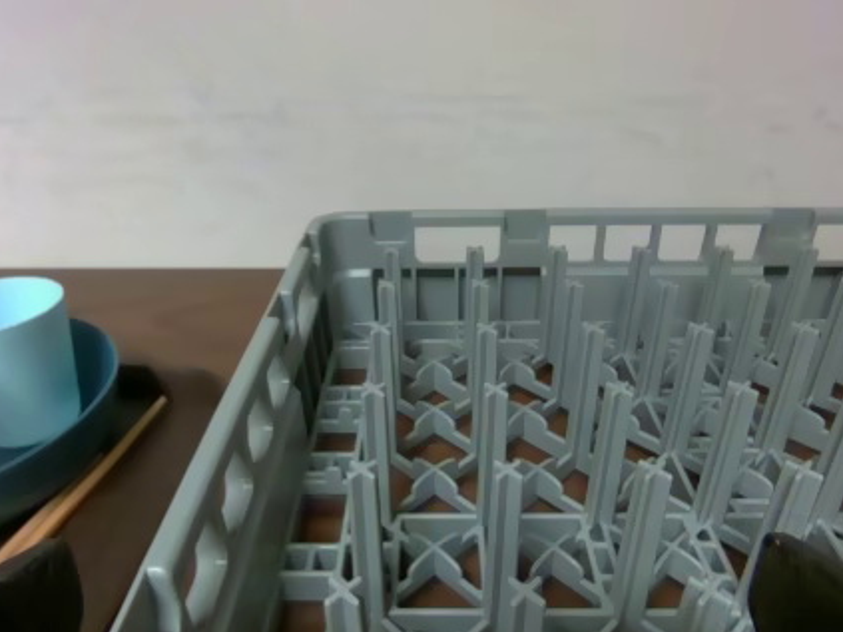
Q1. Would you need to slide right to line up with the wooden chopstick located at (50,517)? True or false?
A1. false

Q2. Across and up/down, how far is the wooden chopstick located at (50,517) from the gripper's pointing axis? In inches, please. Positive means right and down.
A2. [-8, 6]

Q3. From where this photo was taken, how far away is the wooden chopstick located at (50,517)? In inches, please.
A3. 13

